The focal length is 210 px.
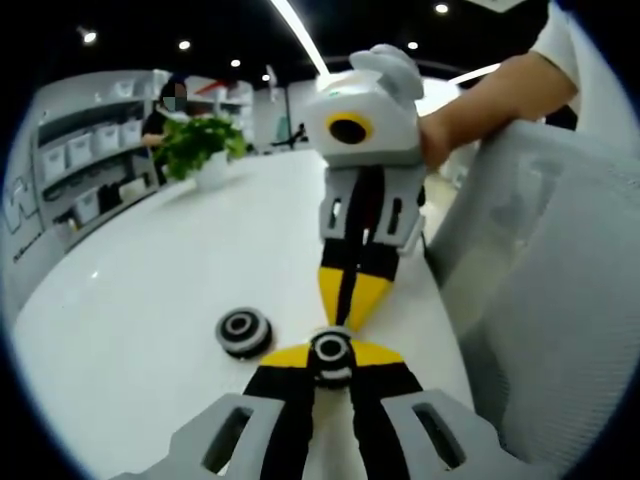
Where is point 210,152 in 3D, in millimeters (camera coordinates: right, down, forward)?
(-391, -314, 589)

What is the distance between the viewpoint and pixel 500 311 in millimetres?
134

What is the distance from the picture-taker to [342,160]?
143 mm

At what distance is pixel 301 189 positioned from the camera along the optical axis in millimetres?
524

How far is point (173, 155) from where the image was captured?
52.9cm

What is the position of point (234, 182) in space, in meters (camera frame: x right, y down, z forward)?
(-0.346, -0.238, 0.721)

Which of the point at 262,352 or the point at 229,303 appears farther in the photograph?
the point at 229,303

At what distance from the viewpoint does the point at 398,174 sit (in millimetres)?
139

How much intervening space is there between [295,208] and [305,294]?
0.24 m

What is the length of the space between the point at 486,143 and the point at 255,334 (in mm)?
290

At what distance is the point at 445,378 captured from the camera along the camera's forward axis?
10.7 centimetres

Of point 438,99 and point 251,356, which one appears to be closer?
point 251,356

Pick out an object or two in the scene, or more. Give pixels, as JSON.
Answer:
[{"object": "black rubber ring", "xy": [332, 350]}]

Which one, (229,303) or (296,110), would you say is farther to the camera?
(296,110)

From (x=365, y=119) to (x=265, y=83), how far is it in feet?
17.93

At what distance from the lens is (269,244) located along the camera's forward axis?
28.4 centimetres

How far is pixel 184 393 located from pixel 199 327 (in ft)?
0.22

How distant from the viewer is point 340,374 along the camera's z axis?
109 millimetres
